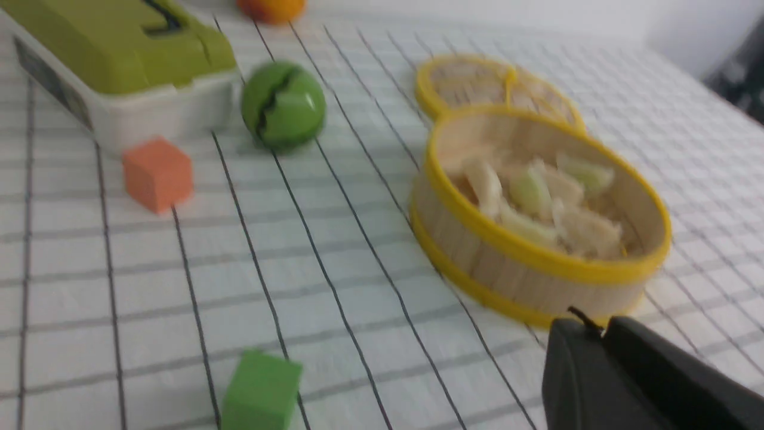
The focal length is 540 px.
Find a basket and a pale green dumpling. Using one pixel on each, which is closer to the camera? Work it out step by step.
Basket: pixel (526, 279), depth ~ 40.6 cm
Pale green dumpling: pixel (595, 175), depth ~ 53.7 cm
Depths: 40.6 < 53.7
Closer: basket
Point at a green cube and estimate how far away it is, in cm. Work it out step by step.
Location: (261, 395)
Edges: (228, 387), (293, 406)
Size in pixels = sqrt((293 - 228)**2 + (406 - 387)**2) = 68 px
Physical size ~ 3.7 cm
Depth = focal length * physical size / size in pixels = 540 * 3.7 / 68 = 29.4 cm
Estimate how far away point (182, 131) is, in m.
0.481
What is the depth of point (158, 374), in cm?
32.3
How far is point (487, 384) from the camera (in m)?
0.383
